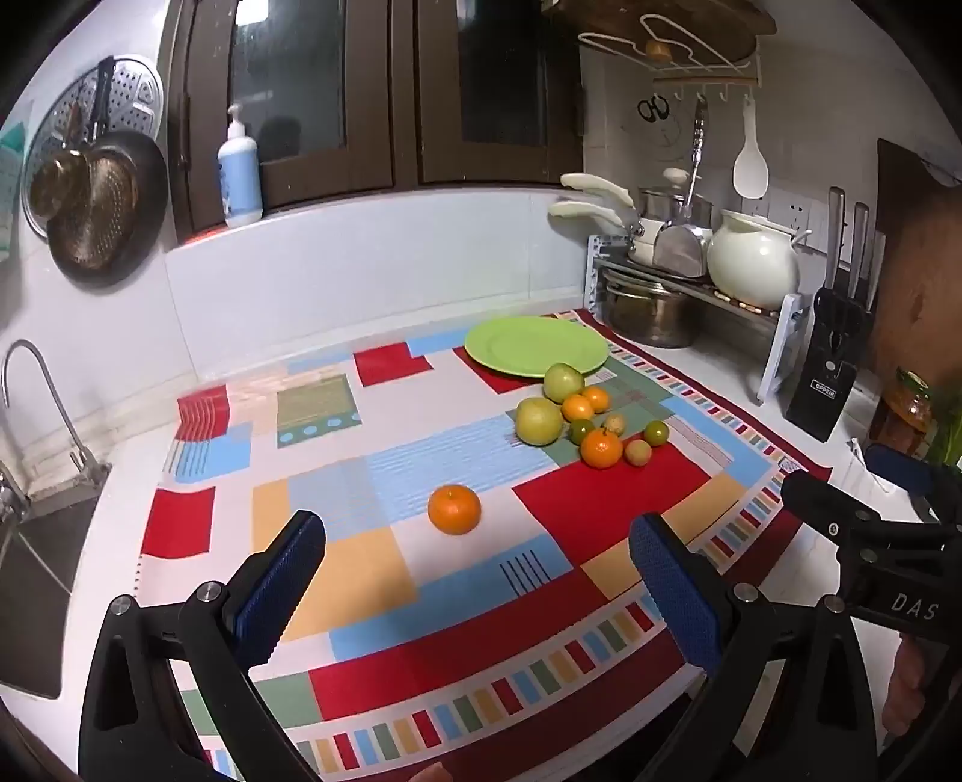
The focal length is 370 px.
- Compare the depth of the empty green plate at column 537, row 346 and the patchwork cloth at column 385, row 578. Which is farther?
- The empty green plate
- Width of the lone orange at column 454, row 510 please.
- 4.3 cm
